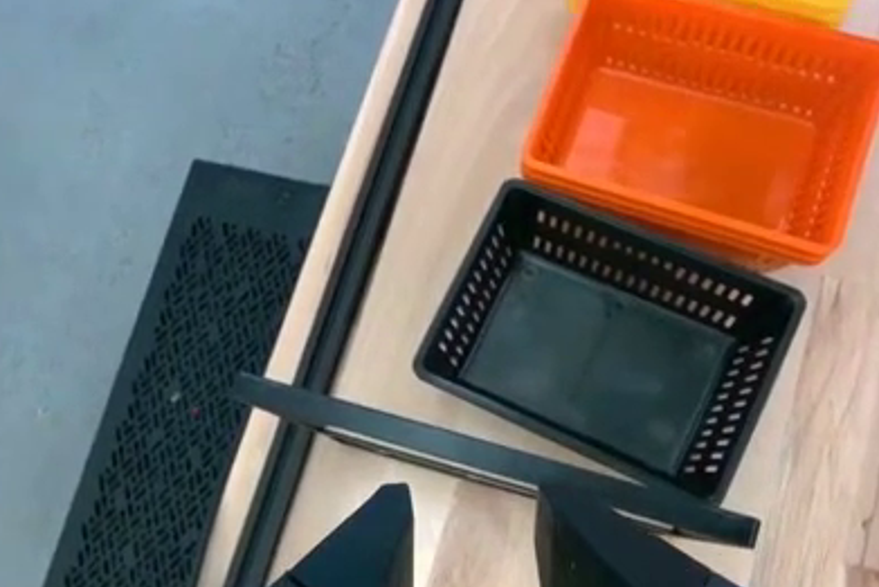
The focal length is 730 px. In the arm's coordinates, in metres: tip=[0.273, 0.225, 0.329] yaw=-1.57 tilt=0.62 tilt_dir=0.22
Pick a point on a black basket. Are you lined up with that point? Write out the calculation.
Black basket: pixel (605, 333)
Going straight down, the gripper lands at: (515, 565)
Offset right in the picture ~ 0.056 m
Offset up in the picture ~ 0.125 m
Picture right, in the arm's axes = (cos(yaw), sin(yaw)) = (cos(-1.57), sin(-1.57)) = (0.001, -1.000)
Picture up, in the arm's axes = (-sin(yaw), cos(yaw)) = (1.000, 0.001)
Move = offset right * picture right + offset up * picture up = 0.056 * (0.001, -1.000) + 0.125 * (1.000, 0.001) = (0.125, -0.056) m
New position = tip + move = (0.273, 0.225) + (0.125, -0.056) = (0.398, 0.169) m
Distance to move = sqrt(0.125**2 + (-0.056)**2) = 0.137 m
Lined up (within 0.02 m)? 0.137 >= 0.02, so no
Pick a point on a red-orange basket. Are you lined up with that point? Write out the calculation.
Red-orange basket: pixel (709, 111)
Going straight down, the gripper lands at: (515, 565)
Offset right in the picture ~ 0.122 m
Offset up in the picture ~ 0.251 m
Picture right, in the arm's axes = (cos(yaw), sin(yaw)) = (cos(-1.57), sin(-1.57)) = (0.001, -1.000)
Picture up, in the arm's axes = (-sin(yaw), cos(yaw)) = (1.000, 0.001)
Move = offset right * picture right + offset up * picture up = 0.122 * (0.001, -1.000) + 0.251 * (1.000, 0.001) = (0.251, -0.122) m
New position = tip + move = (0.273, 0.225) + (0.251, -0.122) = (0.524, 0.103) m
Distance to move = sqrt(0.251**2 + (-0.122)**2) = 0.279 m
Lined up (within 0.02 m)? 0.279 >= 0.02, so no
